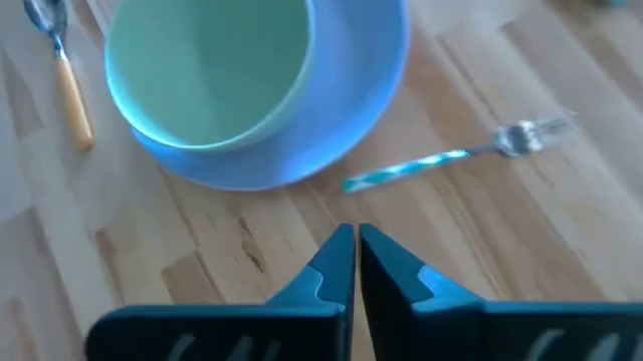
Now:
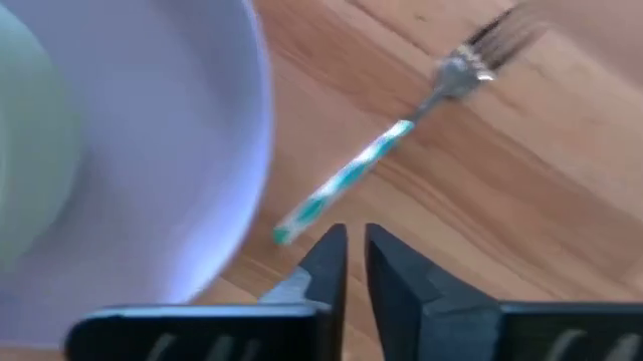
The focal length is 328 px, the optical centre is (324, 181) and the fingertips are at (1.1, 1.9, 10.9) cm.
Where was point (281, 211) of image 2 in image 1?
[356, 170]
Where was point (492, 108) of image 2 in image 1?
[527, 172]
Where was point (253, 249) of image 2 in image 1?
[323, 189]
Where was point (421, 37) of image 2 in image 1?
[495, 106]
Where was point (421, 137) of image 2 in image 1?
[470, 167]
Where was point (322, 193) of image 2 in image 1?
[389, 170]
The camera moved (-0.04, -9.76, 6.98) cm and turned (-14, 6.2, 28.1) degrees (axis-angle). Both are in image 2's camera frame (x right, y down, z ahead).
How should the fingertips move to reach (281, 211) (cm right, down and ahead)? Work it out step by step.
Match in image 1: (356, 170)
Lens distortion: small
With the camera's turn undone = (356, 170) rotated by (14, -6.2, -28.1) degrees = (293, 85)
Shift in y = 85 - 211 = -126 px
Pixels from centre = 85 - 181 = -96 px
Depth = (focal length * move down - pixels from centre * move ahead) / shift = (328 * (-9.76) - (-96) * 6.98) / (-126) = (-3201.28 - (-670.08)) / (-126) = -2531.2 / (-126) = 20.1 cm
Right of the camera = (x - centre x) * depth / focal length = (281 - 324) * 20.1 / 328 = -2.6 cm
Down from the camera = (y - centre y) * depth / focal length = (211 - 181) * 20.1 / 328 = 1.8 cm
Offset = (right, down, depth) - fingertips = (-2.6, 1.8, 20.1) - (1.1, 1.9, 10.9) = (-3.7, -0.1, 9.2) cm
Between the fingers? no
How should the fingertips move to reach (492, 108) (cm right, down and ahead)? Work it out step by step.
Match in image 1: (527, 172)
Lens distortion: small
With the camera's turn undone = (527, 172) rotated by (14, -6.2, -28.1) degrees = (447, 6)
Shift in y = 6 - 108 = -102 px
Pixels from centre = 6 - 181 = -175 px
Depth = (focal length * move down - pixels from centre * move ahead) / shift = (328 * (-9.76) - (-175) * 6.98) / (-102) = (-3201.28 - (-1221.5)) / (-102) = -1979.78 / (-102) = 19.4 cm
Right of the camera = (x - centre x) * depth / focal length = (492 - 324) * 19.4 / 328 = 9.9 cm
Down from the camera = (y - centre y) * depth / focal length = (108 - 181) * 19.4 / 328 = -4.3 cm
Offset = (right, down, depth) - fingertips = (9.9, -4.3, 19.4) - (1.1, 1.9, 10.9) = (8.8, -6.2, 8.5) cm
Between the fingers? no
